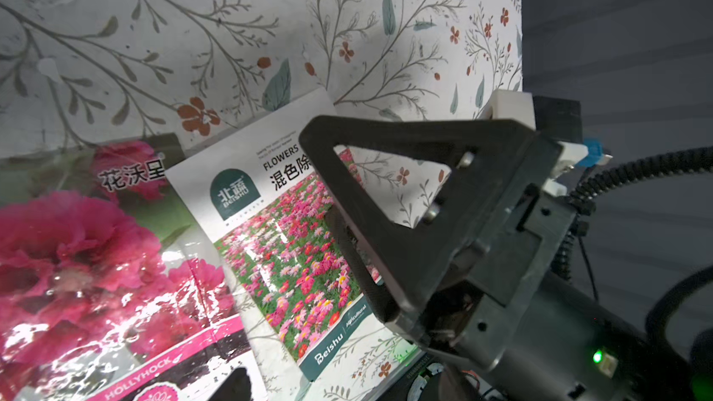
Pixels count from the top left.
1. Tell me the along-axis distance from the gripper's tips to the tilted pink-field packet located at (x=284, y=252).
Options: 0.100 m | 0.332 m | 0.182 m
0.100 m
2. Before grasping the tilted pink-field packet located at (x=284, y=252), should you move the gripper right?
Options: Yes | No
No
